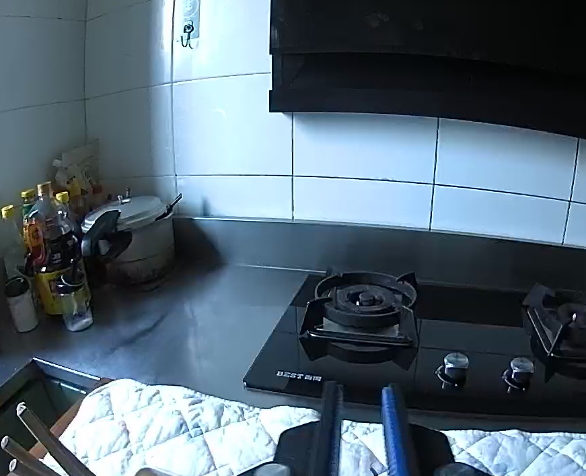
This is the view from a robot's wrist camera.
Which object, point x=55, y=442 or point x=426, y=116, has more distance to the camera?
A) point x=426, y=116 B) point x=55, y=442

A)

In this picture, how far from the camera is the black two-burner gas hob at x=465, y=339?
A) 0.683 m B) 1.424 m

A)

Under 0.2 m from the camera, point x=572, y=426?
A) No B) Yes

A)

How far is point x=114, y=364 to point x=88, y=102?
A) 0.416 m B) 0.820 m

B)

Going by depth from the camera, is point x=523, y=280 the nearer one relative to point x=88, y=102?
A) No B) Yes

B)

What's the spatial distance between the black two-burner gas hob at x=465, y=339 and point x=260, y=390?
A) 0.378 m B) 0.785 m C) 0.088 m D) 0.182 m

A)

